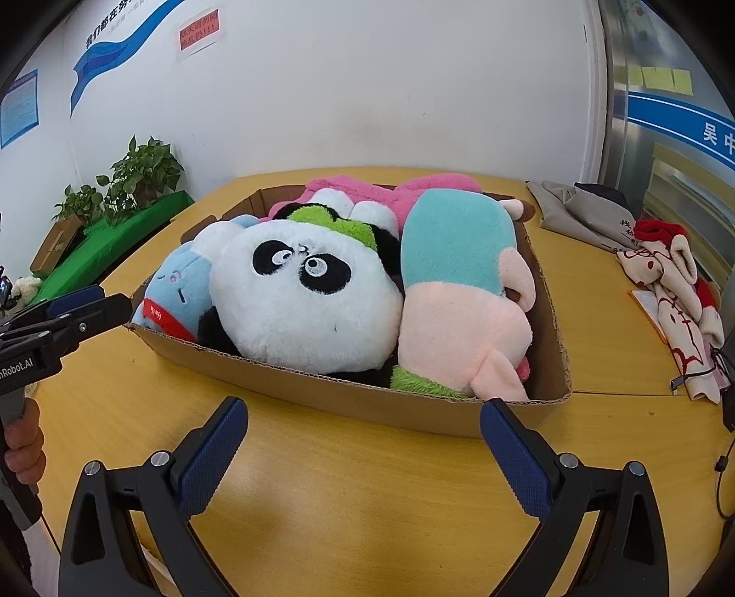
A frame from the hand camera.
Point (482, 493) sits 0.16 m from the camera.
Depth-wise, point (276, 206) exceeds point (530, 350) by 0.21 m.
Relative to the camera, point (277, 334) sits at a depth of 0.17 m.
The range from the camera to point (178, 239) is 0.53 m.
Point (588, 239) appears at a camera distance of 0.40 m.
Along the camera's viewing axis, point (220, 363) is 0.20 m out.
